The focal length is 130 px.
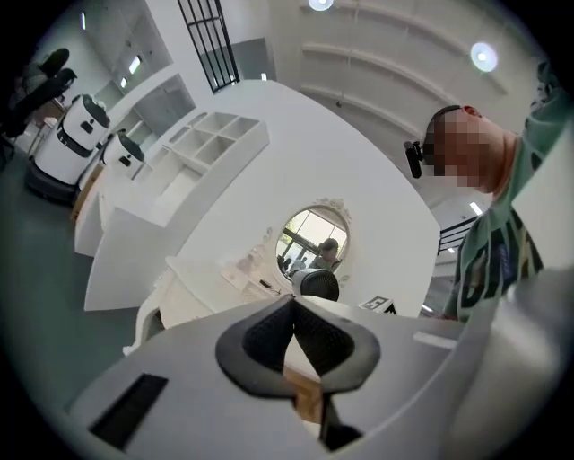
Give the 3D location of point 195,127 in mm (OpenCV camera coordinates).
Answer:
(-1005, -1074, 1062)

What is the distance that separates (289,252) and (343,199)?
2.012ft

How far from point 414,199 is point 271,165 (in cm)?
144.4

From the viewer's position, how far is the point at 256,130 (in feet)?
3.391

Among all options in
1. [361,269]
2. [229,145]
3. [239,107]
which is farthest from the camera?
[239,107]

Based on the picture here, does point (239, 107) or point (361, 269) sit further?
point (239, 107)

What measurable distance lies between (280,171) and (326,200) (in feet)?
1.616

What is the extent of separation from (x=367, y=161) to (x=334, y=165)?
1.266 ft

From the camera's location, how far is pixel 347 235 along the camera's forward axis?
37.53 inches

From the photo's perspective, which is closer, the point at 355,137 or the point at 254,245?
the point at 254,245

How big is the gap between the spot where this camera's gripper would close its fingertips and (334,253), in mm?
874

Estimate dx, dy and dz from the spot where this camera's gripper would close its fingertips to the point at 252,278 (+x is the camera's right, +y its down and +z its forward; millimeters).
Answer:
(-255, 275, 738)

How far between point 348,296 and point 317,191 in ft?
2.677

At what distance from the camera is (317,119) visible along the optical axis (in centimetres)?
142.5

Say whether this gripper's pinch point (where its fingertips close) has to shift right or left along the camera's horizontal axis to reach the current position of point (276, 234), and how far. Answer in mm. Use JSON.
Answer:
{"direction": "left", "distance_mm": 102}

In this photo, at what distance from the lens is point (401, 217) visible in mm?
987

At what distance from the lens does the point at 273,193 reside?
1.078 meters

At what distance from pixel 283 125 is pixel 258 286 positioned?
1.694 m

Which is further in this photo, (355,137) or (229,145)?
(355,137)

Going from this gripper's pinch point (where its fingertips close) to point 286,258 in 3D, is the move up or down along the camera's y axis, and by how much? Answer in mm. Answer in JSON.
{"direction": "down", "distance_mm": 154}

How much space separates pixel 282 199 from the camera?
41.69 inches

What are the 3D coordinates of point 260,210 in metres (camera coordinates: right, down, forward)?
(-0.229, -0.138, 1.034)

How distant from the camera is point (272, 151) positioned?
124.0 centimetres

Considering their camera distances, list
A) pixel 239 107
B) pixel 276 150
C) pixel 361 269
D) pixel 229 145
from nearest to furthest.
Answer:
1. pixel 361 269
2. pixel 229 145
3. pixel 276 150
4. pixel 239 107

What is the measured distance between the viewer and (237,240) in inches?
37.99

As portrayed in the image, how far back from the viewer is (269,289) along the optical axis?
0.815m

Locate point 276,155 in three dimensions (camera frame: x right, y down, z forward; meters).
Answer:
(-0.128, -0.701, 1.216)
